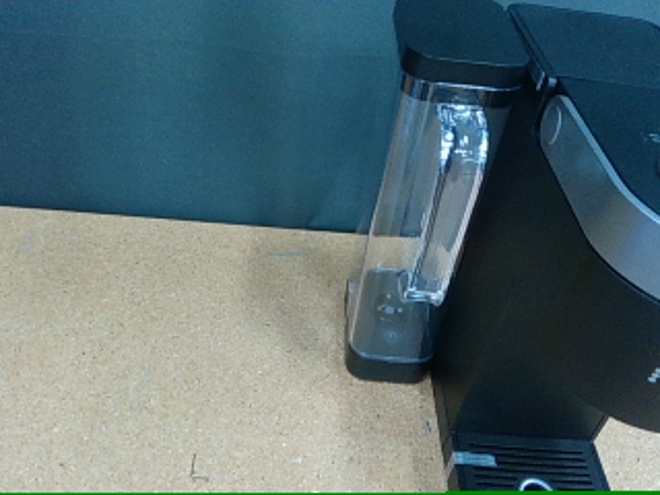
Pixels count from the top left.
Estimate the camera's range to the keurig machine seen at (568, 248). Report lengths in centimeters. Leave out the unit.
32.8
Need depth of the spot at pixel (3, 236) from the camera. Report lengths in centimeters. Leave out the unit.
64.6
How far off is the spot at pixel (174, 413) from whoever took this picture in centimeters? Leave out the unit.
51.5
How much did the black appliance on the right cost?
I can't tell its price from the photo.
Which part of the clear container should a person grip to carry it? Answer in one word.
Handle
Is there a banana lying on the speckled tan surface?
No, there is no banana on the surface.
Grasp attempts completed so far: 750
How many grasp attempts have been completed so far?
So far, 750 grasp attempts have been completed.
